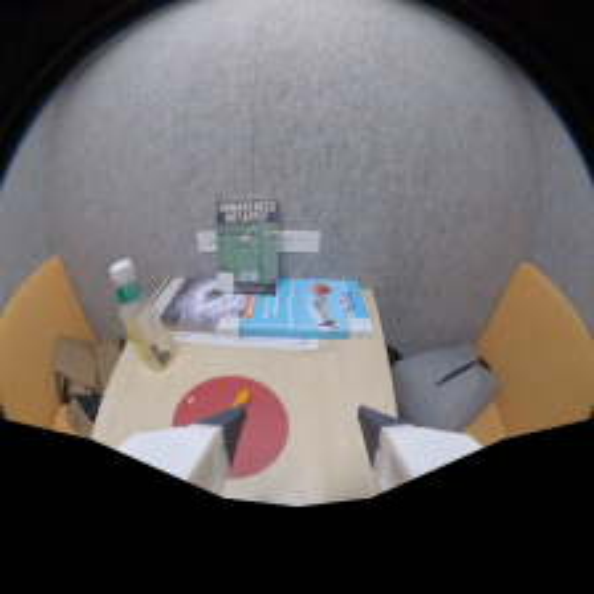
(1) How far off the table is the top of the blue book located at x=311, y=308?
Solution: 2.6 centimetres
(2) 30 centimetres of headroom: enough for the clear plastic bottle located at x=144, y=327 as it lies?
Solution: yes
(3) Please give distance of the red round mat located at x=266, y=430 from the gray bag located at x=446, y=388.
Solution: 45.3 centimetres
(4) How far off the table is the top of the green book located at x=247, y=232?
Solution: 21.1 centimetres
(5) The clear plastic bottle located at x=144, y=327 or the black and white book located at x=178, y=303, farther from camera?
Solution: the black and white book
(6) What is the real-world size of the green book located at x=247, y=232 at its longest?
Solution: 20.0 centimetres
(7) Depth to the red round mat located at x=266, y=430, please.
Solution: 28.2 centimetres
